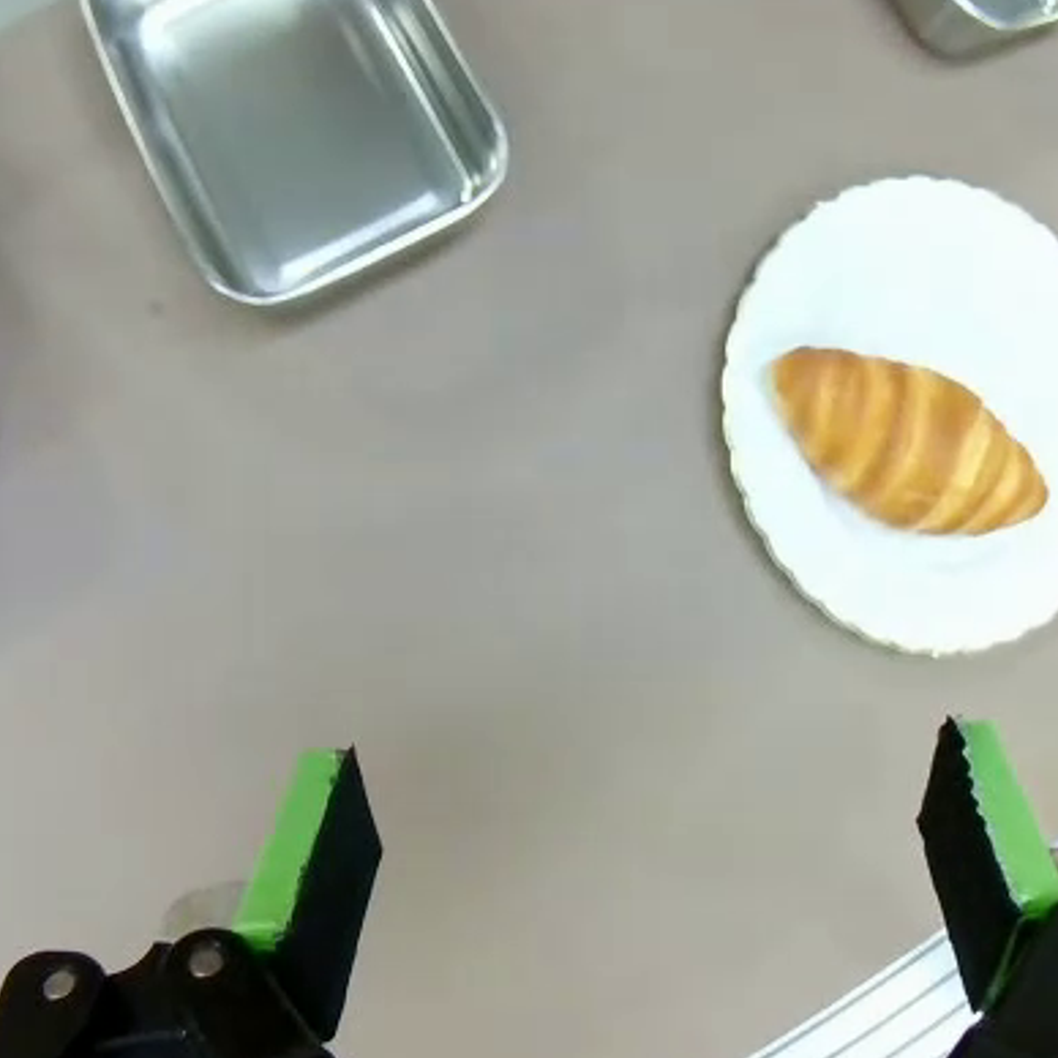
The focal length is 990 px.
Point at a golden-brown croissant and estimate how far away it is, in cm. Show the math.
Pixel: (893, 432)
Edges: (891, 522), (922, 370)
Apparent size = sqrt((922 - 891)^2 + (522 - 370)^2) = 155 px
Real size ≈ 6.7 cm
Depth = focal length * real size / apparent size = 990 * 6.7 / 155 = 42.8 cm
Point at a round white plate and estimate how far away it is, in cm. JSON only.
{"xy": [917, 268], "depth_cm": 43.8}
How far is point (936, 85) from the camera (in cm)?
45.6
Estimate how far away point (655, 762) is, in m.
0.419
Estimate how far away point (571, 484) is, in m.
0.417
